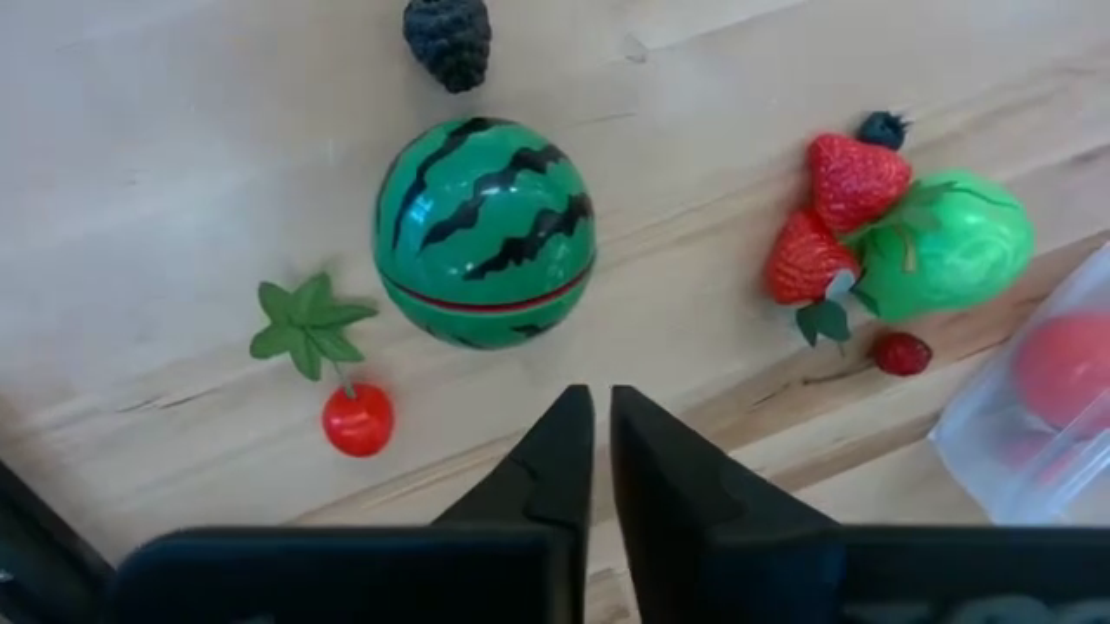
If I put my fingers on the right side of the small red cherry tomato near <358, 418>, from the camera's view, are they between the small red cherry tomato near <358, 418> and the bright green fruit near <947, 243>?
Yes.
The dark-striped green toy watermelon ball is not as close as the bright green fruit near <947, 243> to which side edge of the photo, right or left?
Right.
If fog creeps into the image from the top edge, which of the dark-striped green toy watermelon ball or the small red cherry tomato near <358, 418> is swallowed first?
The dark-striped green toy watermelon ball.
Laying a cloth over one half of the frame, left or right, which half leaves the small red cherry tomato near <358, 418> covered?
Left.
